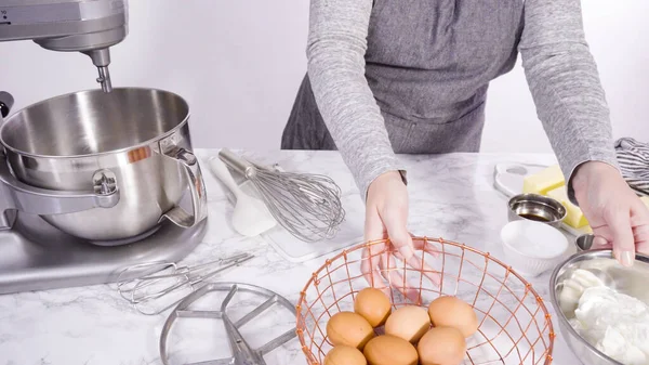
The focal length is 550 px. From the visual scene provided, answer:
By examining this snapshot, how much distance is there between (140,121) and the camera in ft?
2.77

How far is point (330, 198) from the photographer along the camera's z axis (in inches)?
34.5

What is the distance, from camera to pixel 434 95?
1031 mm

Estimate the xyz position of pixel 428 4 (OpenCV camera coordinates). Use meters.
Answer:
(0.18, -0.31, 0.94)

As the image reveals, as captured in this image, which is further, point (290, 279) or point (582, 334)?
point (290, 279)

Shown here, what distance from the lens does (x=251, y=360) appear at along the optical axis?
0.58m

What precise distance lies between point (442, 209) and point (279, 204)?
26 centimetres

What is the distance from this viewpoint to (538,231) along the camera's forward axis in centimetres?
77

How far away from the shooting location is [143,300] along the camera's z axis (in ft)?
2.26

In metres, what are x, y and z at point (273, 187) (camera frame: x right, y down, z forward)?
(-0.08, 0.01, 0.89)

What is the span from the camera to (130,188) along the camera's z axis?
69 centimetres

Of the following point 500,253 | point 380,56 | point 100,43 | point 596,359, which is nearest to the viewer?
point 596,359

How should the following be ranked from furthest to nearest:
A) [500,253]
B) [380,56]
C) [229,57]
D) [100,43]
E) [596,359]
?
[229,57] > [380,56] > [500,253] > [100,43] > [596,359]

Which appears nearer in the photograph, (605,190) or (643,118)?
(605,190)

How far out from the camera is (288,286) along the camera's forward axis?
0.72 meters

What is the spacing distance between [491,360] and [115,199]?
477 millimetres

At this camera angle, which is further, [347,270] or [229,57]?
[229,57]

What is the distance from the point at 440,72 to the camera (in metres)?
1.00

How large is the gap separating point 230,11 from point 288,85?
0.33 meters

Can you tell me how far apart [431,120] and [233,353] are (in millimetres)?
654

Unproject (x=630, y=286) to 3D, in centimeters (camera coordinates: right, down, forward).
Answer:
(36, 12, 65)

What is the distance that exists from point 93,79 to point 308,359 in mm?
1769

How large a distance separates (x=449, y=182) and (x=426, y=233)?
16 cm
